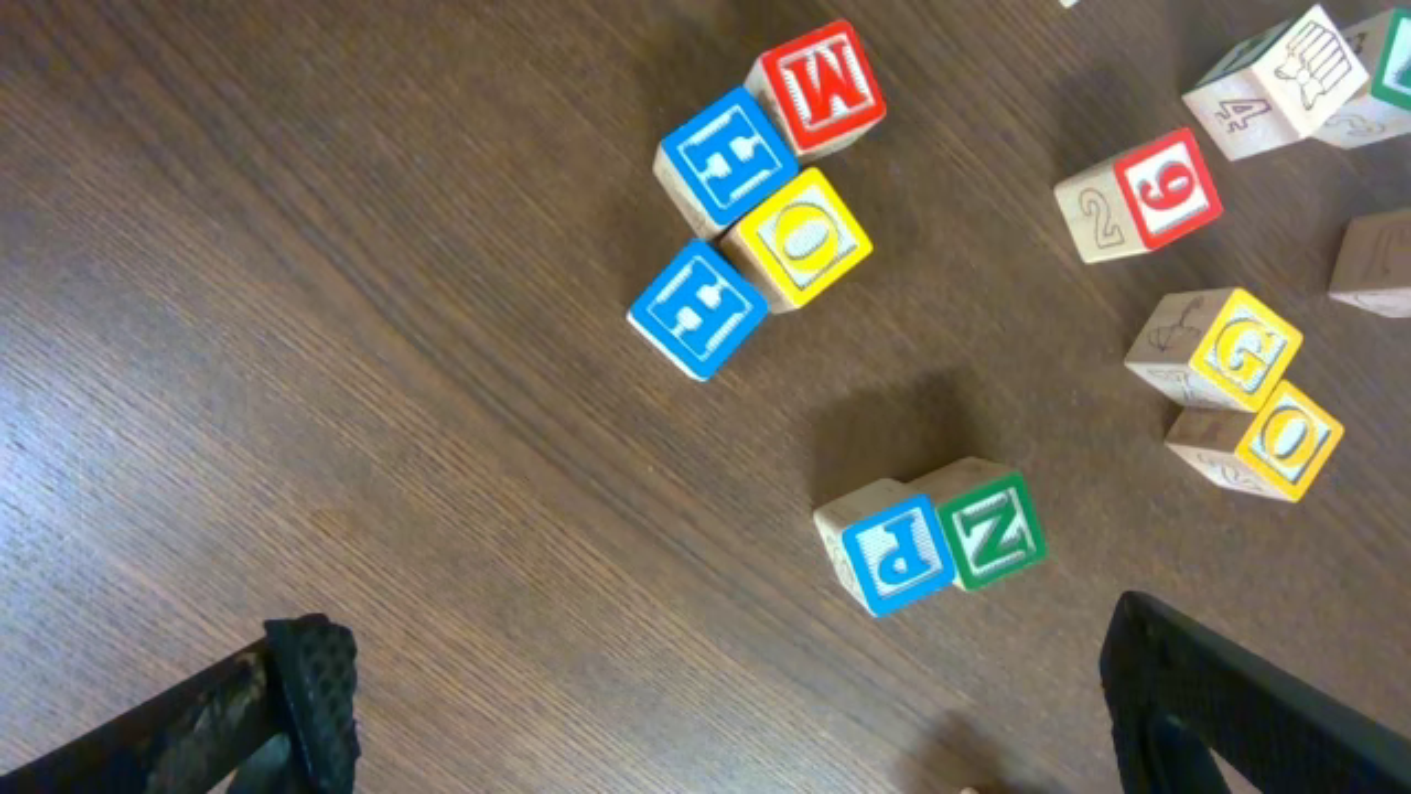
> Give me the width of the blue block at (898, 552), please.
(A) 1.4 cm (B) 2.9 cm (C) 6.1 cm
(B) 2.9 cm
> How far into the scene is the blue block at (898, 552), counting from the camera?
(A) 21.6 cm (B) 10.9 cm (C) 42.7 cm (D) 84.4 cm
(A) 21.6 cm
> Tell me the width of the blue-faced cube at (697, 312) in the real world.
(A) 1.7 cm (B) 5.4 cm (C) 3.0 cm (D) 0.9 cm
(C) 3.0 cm
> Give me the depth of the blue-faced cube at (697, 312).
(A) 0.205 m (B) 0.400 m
(A) 0.205 m
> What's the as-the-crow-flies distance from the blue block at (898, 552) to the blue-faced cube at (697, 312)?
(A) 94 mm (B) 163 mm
(A) 94 mm
